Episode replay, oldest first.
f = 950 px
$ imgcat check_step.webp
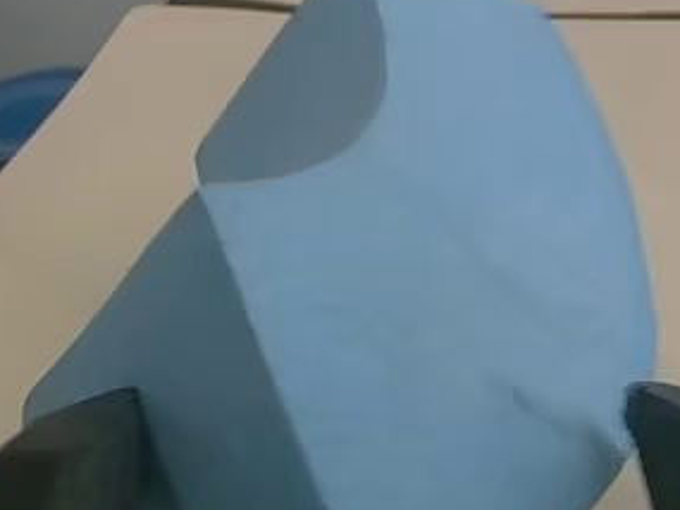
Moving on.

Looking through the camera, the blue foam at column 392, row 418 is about 87 mm away.
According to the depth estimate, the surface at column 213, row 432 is 89 mm from the camera.
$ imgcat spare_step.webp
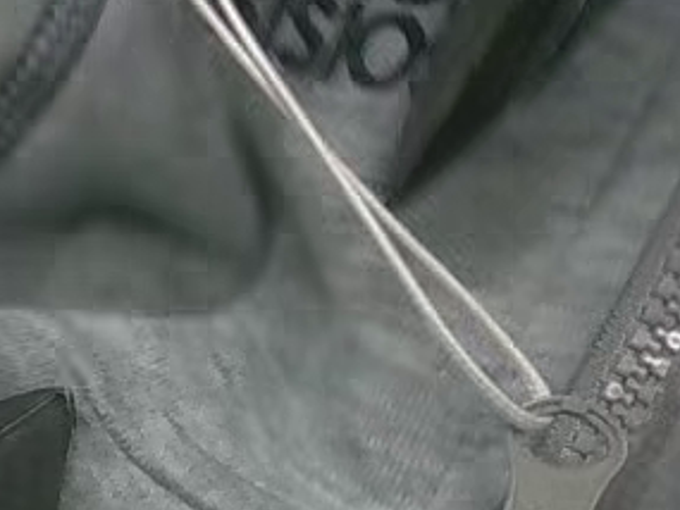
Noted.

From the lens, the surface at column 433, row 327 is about 105 mm away.
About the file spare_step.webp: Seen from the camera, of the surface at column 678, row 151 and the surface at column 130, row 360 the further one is the surface at column 678, row 151.
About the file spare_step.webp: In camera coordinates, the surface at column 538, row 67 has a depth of 120 mm.
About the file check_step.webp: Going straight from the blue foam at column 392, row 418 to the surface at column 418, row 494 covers 7 mm.
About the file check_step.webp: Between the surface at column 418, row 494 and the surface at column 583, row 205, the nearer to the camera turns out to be the surface at column 418, row 494.
